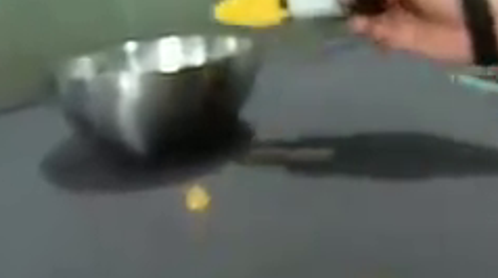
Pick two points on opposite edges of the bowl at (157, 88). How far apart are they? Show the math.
True size ≈ 16.1 cm
Edge pixels: (61, 108), (252, 86)
Size in the image = √((252 - 61)² + (108 - 86)²) = 192 px
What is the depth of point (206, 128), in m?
0.36
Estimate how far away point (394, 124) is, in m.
0.41
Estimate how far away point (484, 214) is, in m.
0.23
